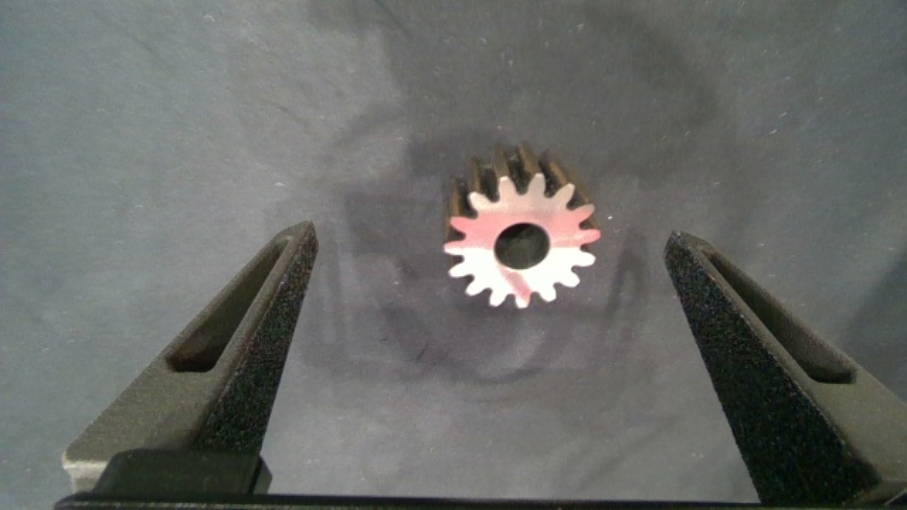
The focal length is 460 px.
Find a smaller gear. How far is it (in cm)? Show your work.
Pixel: (520, 221)
Opposite edges: (448, 218), (599, 235)
Span in pixels = sqrt((599 - 448)^2 + (235 - 218)^2) = 152 px
Physical span ≈ 4.2 cm
Depth = focal length * physical span / span in pixels = 460 * 4.2 / 152 = 12.7 cm
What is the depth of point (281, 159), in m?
0.14
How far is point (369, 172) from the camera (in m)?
0.14
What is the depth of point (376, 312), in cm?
17.0
